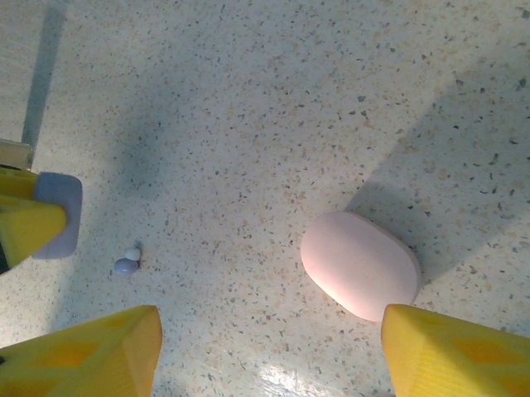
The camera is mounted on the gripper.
Estimate how much forward motion is left before the fingertips come level with the held lilac case at (72, 216). -> About 11.1 cm along the axis.
left or right for the tiny purple-and-white earbud -> Should be left.
Please estimate how far the pink case at (360, 265) lies ahead of the gripper tips along its pointing axis. -> About 5.3 cm along the axis.
